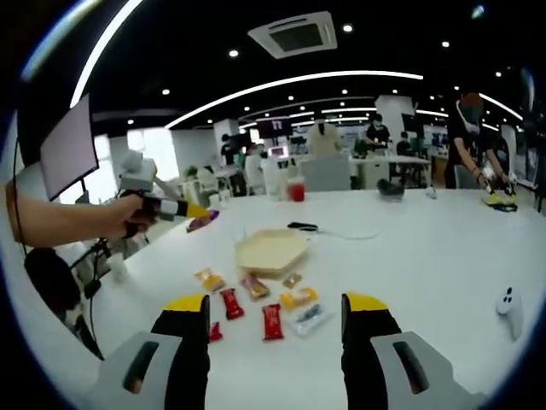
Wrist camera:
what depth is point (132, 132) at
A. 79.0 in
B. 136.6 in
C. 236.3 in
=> B.
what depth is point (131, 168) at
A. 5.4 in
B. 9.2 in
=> B.
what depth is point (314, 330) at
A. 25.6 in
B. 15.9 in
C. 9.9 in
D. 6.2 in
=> C.
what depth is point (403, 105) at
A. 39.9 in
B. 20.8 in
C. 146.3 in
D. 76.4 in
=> C.
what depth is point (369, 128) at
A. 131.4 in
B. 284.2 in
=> A.
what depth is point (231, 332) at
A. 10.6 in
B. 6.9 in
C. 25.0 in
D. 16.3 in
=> A.
